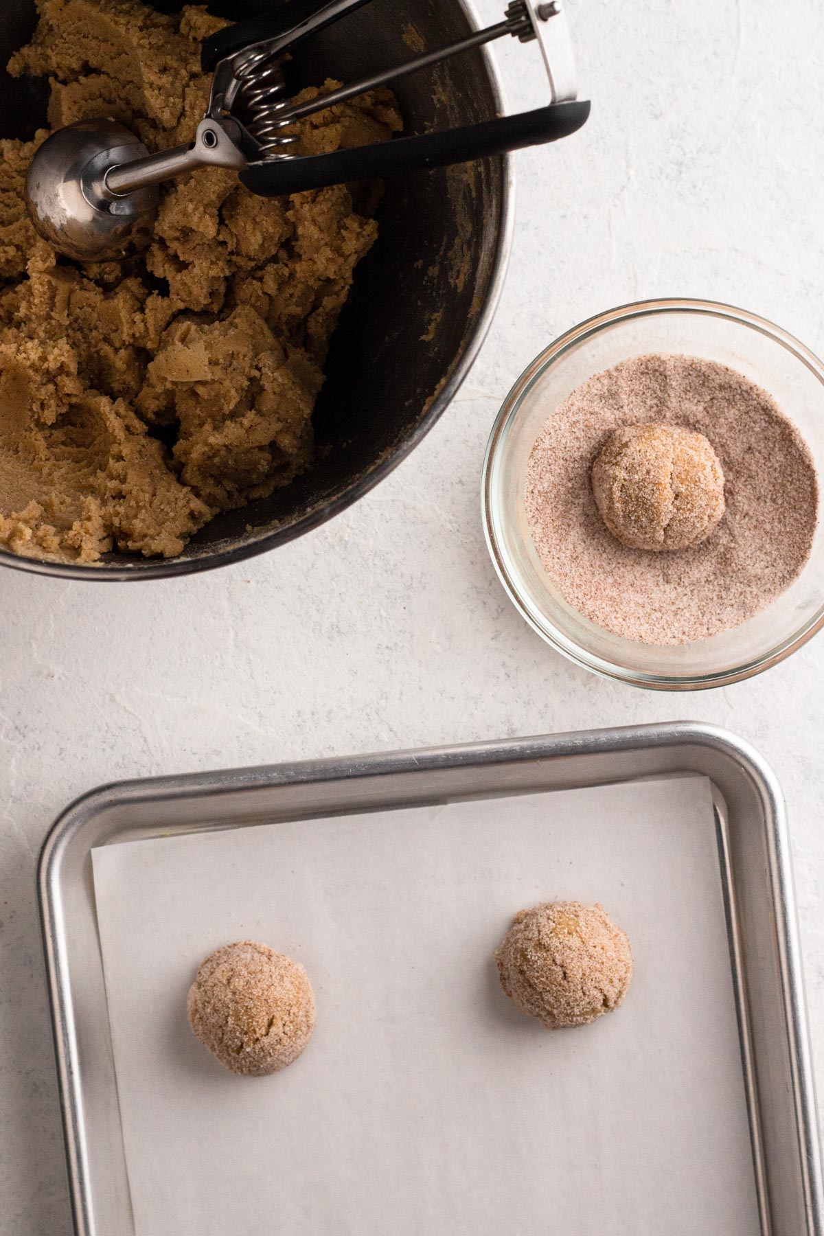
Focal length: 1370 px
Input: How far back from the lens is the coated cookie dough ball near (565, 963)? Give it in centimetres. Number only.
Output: 46.0
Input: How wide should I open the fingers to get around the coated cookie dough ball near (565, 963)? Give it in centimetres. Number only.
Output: 4.4
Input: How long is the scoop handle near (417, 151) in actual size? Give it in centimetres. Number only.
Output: 9.0
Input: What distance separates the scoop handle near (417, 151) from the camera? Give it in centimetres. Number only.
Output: 35.4
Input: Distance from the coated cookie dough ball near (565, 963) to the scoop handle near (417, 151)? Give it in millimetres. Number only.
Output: 264
